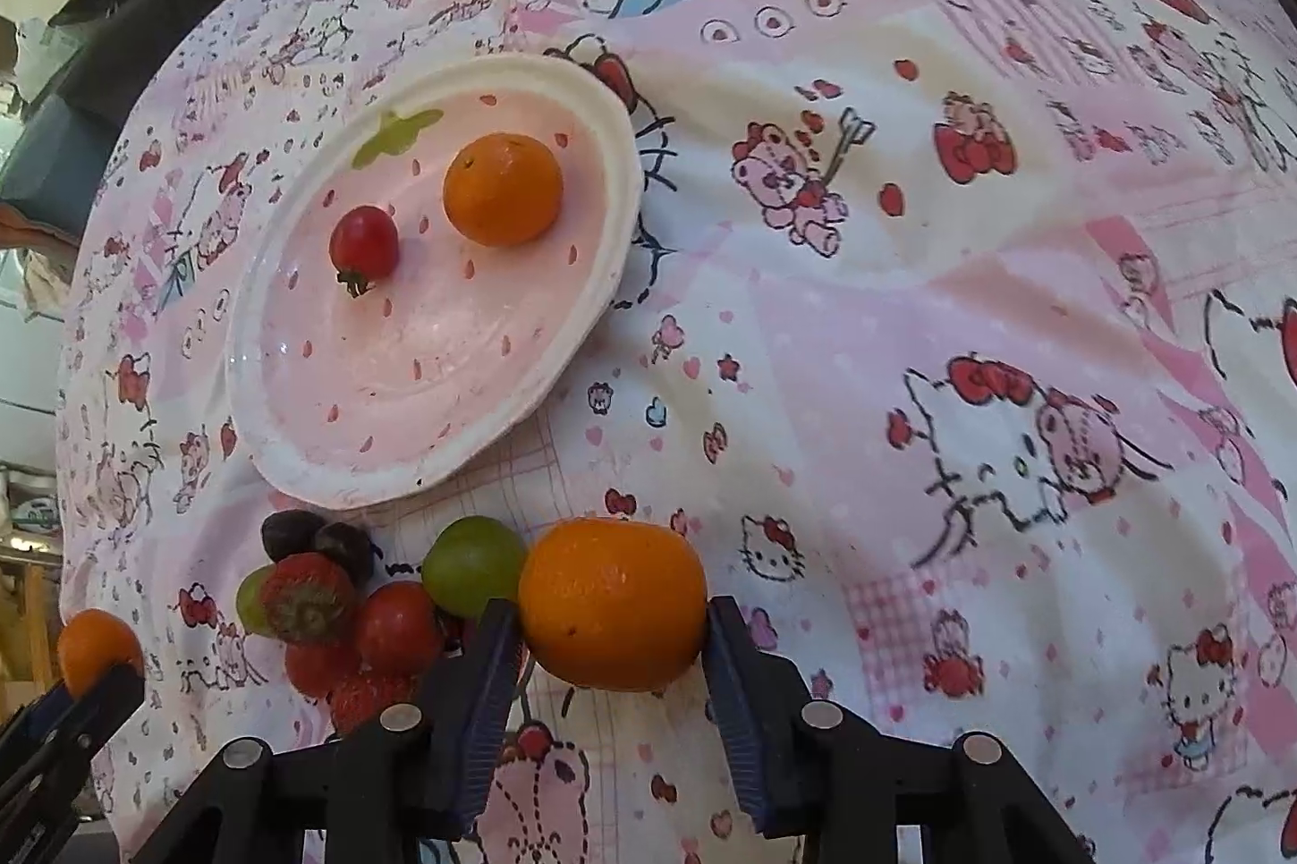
<question>Would turning the camera left swing it toward or away from the patterned pink cloth near (969, 348)?</question>
<answer>away from</answer>
<question>If you number the objects in this photo along a horizontal line so that the cherry tomato near (362, 239) gets a larger number than the orange near (611, 595), do you start counting from the right or left?</question>
<answer>right</answer>
<question>Would taping a card over the right half of the image leave the patterned pink cloth near (969, 348) mostly uncovered?</question>
<answer>no</answer>
<question>Would the left-right distance between the cherry tomato near (362, 239) and the orange near (611, 595) start shrinking if the cherry tomato near (362, 239) rolled toward the right of the picture?</question>
<answer>yes</answer>
<question>Suppose a depth sensor's output is colored so far things are bright and near things are dark. Which of the orange near (611, 595) or the cherry tomato near (362, 239) shows up brighter?</question>
<answer>the cherry tomato</answer>
